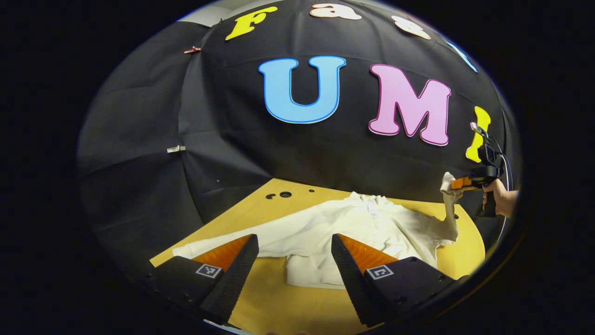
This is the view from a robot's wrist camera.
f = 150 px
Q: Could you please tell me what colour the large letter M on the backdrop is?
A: Pink
Q: Estimate how far from the lens the spot at (190, 186) is.
A: Around 62.2 cm.
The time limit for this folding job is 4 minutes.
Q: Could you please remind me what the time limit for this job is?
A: The time limit for this job is 4 minutes.
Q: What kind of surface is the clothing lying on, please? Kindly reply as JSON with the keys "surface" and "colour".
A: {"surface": "table", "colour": "light brown"}
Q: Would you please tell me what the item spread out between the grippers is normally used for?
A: It is a garment, which is normally worn on the body.
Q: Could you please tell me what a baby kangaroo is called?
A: A baby kangaroo is called a joey.
Q: Ranking the spot at (383, 259) and the cream long-sleeved garment at pixel (353, 230) by distance from the camera, which comes out farther?
A: the cream long-sleeved garment at pixel (353, 230)
Q: What's the 3D distance the cream long-sleeved garment at pixel (353, 230) to the spot at (420, 183)?
A: Approximately 38.8 cm.
